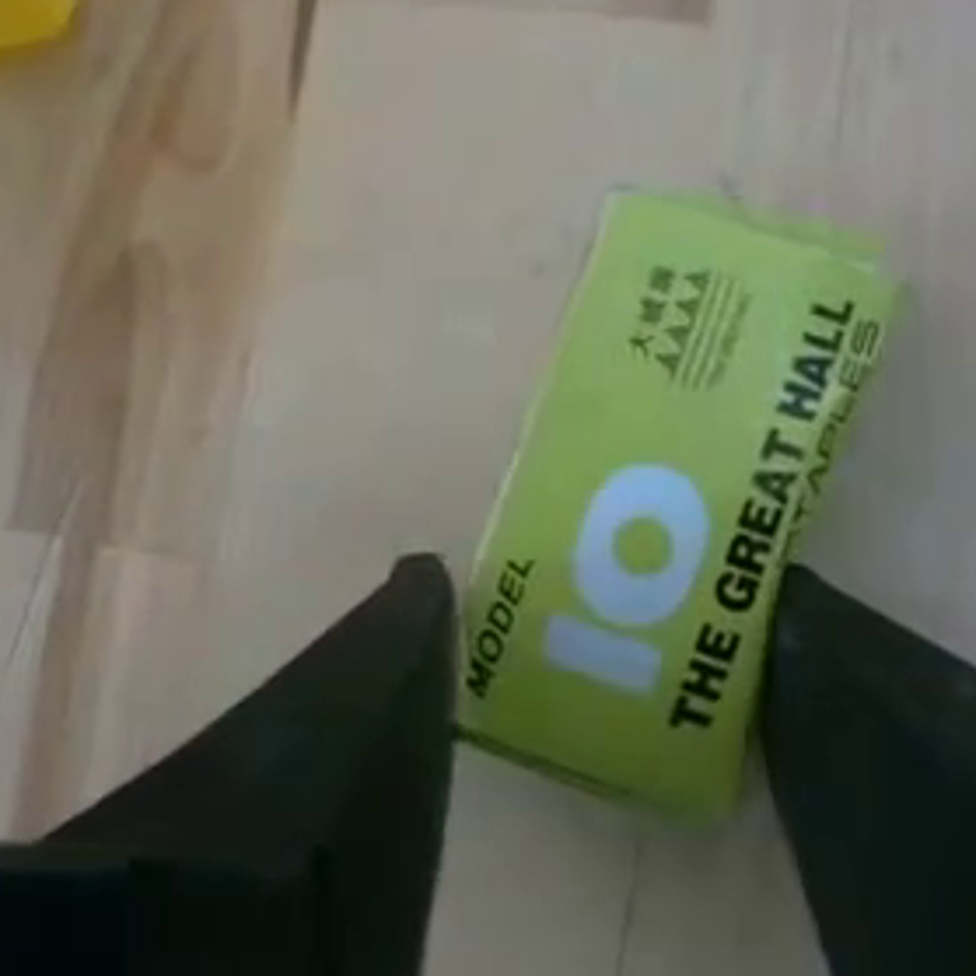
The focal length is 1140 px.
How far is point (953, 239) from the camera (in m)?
0.121
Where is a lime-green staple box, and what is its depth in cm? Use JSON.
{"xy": [729, 316], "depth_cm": 9.8}
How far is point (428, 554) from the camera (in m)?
0.122
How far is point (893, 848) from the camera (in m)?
0.076
